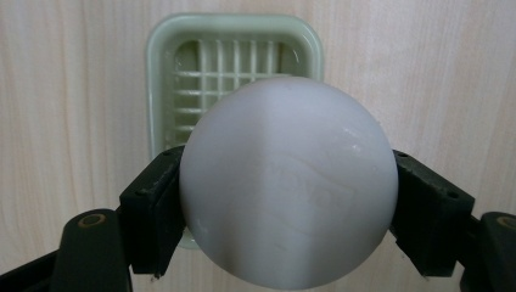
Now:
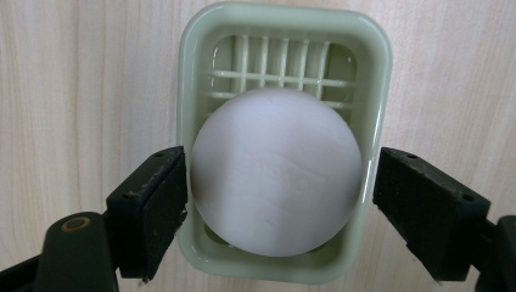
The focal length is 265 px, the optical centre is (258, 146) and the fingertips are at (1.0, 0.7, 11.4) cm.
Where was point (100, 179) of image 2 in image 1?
[91, 175]
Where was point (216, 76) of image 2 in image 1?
[181, 76]
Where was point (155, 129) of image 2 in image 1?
[135, 127]
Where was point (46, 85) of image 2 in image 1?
[39, 93]
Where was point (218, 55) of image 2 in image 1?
[181, 58]
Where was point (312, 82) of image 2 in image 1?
[262, 76]
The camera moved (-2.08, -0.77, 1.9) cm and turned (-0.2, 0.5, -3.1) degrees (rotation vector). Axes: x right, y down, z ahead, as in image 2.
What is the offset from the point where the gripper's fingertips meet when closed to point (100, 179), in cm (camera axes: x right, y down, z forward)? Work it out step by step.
Same point in image 1: (91, 175)
Lens distortion: small
With the camera's turn undone = (91, 175) rotated by (0.2, -0.5, 3.1) degrees = (86, 165)
Parallax in x = 86 - 100 = -14 px
Pixels from centre = 86 - 258 = -172 px
Depth = (focal length · move right - pixels from centre · move ahead) / parallax = (265 · (-2.08) - (-172) · 1.9) / (-14) = (-551.2 - (-326.8)) / (-14) = -224.4 / (-14) = 16.0 cm
Right of the camera = (x - centre x) · depth / focal length = (100 - 258) · 16.0 / 265 = -9.5 cm
Down from the camera = (y - centre y) · depth / focal length = (179 - 146) · 16.0 / 265 = 2.0 cm
From the fingertips = (right, down, depth) - fingertips = (-9.5, 2.0, 16.0) - (1.0, 0.7, 11.4) = (-10.5, 1.3, 4.6) cm
Is that point where the fingertips would close? no
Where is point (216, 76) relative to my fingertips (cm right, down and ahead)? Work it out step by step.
Same point in image 1: (181, 76)
Lens distortion: small
With the camera's turn undone = (181, 76) rotated by (0.2, -0.5, 3.1) degrees = (182, 71)
Parallax in x = 182 - 216 = -34 px
Pixels from centre = 182 - 258 = -76 px
Depth = (focal length · move right - pixels from centre · move ahead) / parallax = (265 · (-2.08) - (-76) · 1.9) / (-34) = (-551.2 - (-144.4)) / (-34) = -406.8 / (-34) = 12.0 cm
Right of the camera = (x - centre x) · depth / focal length = (216 - 258) · 12.0 / 265 = -1.9 cm
Down from the camera = (y - centre y) · depth / focal length = (76 - 146) · 12.0 / 265 = -3.2 cm
From the fingertips = (right, down, depth) - fingertips = (-1.9, -3.2, 12.0) - (1.0, 0.7, 11.4) = (-2.9, -3.9, 0.6) cm
Is that point where the fingertips would close? no
